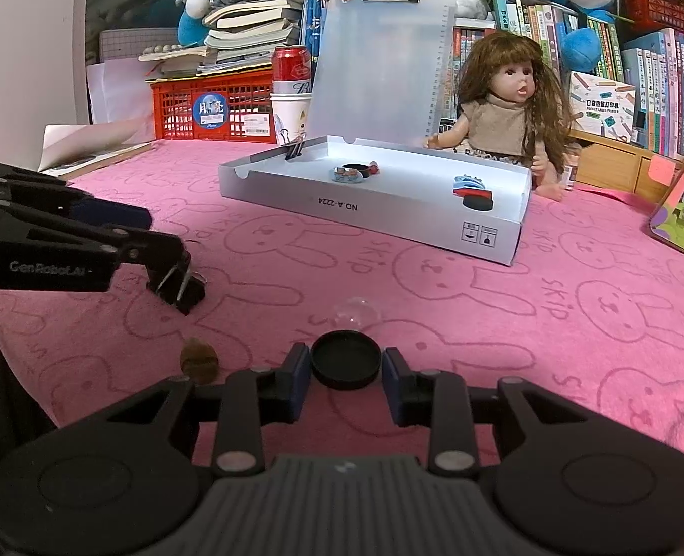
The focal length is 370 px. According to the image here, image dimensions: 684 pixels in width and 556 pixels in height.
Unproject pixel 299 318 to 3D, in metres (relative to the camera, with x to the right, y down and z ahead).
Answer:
(-0.024, 0.023, 0.209)

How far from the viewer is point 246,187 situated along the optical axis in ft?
1.17

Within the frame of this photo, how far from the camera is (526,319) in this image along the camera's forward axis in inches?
8.27

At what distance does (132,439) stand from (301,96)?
60.4cm

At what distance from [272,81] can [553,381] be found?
59.2cm

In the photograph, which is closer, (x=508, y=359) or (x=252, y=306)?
(x=508, y=359)

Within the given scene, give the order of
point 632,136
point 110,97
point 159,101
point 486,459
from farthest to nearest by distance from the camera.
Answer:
point 159,101
point 110,97
point 632,136
point 486,459

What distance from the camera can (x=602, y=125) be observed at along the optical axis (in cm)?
45.1

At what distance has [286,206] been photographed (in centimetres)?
34.3

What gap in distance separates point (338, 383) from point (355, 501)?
107 mm

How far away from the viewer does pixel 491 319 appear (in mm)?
212

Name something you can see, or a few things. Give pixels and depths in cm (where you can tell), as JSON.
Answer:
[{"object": "black cap", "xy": [346, 368], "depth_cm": 15.8}, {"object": "brown nut", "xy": [199, 353], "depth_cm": 16.1}, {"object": "white tray", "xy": [376, 215], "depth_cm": 30.2}, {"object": "clear dome", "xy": [356, 313]}, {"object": "binder clip", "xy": [176, 286], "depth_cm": 20.0}, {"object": "pink cloth", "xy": [577, 346], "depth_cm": 18.7}]

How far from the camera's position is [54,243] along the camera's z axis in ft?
0.36

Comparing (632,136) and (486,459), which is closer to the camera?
(486,459)

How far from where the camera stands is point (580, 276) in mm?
258

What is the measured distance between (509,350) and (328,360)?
0.330 ft

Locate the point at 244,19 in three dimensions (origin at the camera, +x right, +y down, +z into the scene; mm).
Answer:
(-187, -484, 566)

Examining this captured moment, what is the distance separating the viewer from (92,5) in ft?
1.67
